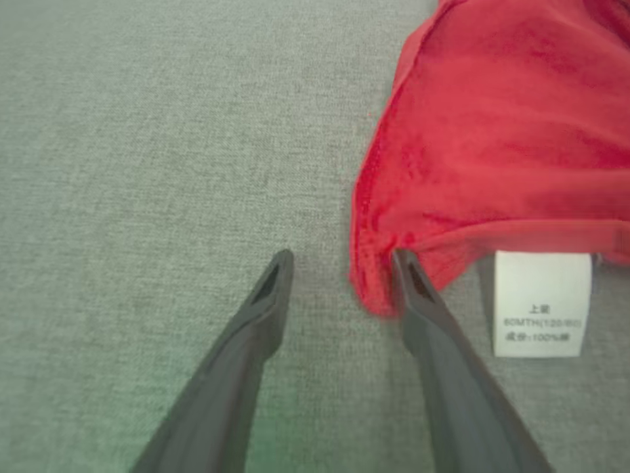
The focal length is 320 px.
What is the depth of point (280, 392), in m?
0.092
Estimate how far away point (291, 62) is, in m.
0.160
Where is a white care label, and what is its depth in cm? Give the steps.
Location: (544, 280)
Edge pixels: (540, 357), (543, 253)
Size in pixels = √((543 − 540)² + (357 − 253)²) = 104 px
True size ≈ 3.4 cm
Distance from the camera = focal length × true size ÷ size in pixels = 320 × 3.4 ÷ 104 = 10.5 cm
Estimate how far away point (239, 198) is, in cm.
11.8
